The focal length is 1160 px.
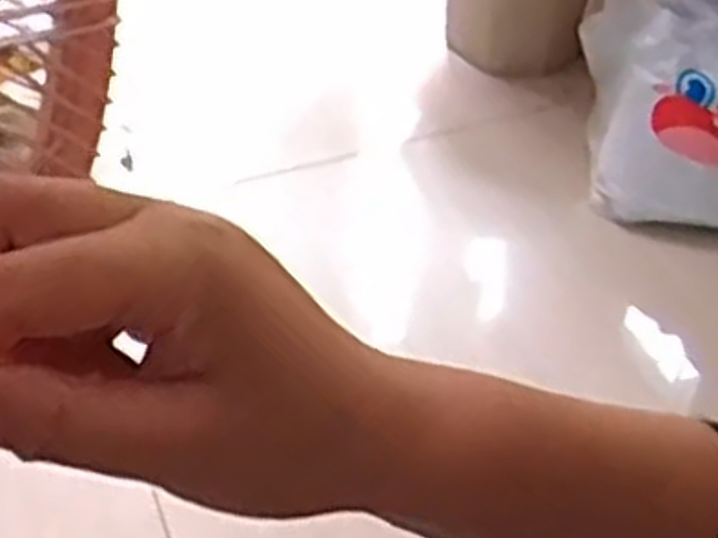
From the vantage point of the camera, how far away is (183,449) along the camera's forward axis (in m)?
0.265

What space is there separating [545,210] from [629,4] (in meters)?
0.283

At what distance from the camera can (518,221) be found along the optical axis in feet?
4.822

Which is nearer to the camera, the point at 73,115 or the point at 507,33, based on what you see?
the point at 73,115

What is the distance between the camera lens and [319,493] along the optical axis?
0.290 meters

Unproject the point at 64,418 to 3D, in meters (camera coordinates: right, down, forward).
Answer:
(-0.063, 0.032, 0.252)

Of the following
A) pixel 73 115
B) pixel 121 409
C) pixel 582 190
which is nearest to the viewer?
pixel 121 409

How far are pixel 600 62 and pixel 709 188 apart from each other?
0.224 m

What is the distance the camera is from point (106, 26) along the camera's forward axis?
0.396m

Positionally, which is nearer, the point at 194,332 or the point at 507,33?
the point at 194,332

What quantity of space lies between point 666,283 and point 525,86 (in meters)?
0.332

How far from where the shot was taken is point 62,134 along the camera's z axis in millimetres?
405

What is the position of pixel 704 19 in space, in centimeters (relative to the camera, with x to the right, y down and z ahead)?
(42.8, -31.0, 141.8)

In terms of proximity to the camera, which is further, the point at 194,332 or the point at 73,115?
the point at 73,115

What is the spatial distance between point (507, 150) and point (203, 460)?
121.8 centimetres

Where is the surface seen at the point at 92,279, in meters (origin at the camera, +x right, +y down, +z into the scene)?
(-0.058, 0.002, 0.257)

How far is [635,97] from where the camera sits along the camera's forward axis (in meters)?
1.364

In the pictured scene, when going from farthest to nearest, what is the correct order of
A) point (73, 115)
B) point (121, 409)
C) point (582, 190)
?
point (582, 190), point (73, 115), point (121, 409)

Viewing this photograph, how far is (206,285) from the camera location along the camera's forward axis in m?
0.259

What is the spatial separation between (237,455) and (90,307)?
0.048m

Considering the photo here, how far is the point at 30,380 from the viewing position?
0.829 feet

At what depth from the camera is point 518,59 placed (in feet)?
5.162

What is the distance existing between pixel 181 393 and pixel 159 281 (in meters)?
0.025
